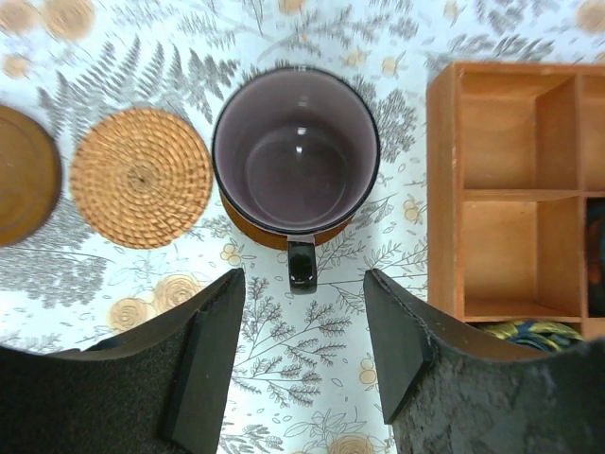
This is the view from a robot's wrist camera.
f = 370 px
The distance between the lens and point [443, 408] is 6.6cm.
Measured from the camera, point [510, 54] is 29.7cm away.
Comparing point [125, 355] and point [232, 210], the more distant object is point [232, 210].
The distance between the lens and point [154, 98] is 28.6cm.
